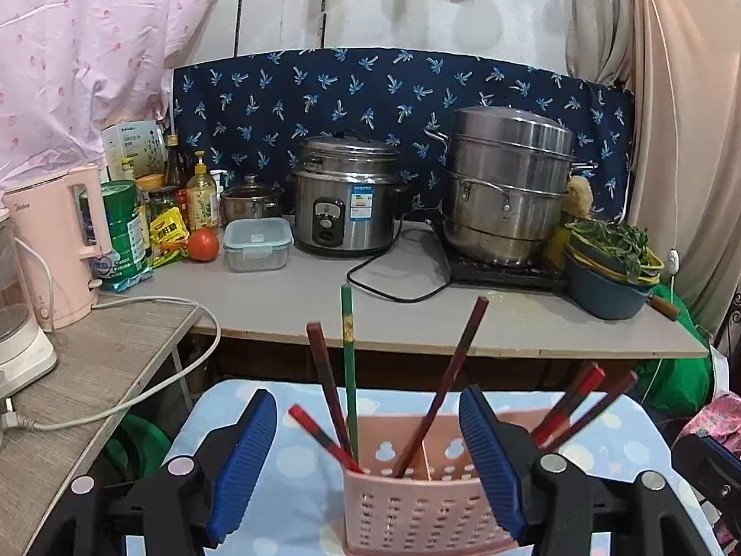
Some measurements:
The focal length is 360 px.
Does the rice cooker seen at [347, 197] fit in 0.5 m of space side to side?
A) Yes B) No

A

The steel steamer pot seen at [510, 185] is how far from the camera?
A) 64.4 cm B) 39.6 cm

A

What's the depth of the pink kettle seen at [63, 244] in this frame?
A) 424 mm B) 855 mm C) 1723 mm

A

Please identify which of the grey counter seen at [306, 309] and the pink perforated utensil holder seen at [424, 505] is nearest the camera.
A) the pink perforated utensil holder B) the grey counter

A

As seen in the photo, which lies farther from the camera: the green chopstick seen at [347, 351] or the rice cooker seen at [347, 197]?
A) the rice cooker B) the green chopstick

A

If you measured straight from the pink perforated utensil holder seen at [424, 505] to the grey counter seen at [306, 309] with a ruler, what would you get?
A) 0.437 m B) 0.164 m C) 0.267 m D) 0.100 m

A

